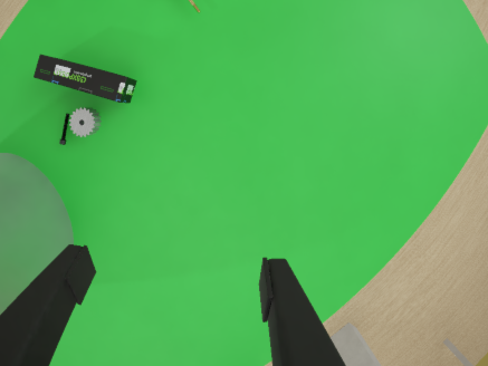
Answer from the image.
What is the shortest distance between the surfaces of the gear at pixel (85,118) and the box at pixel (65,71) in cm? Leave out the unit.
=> 1.7
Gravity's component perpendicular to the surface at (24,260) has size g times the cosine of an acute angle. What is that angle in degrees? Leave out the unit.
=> 86
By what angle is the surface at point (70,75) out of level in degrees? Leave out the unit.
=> 0
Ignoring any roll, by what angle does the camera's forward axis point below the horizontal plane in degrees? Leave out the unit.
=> 73
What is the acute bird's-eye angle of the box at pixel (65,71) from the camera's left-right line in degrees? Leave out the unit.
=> 19
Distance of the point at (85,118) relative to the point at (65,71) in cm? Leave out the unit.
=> 5.3
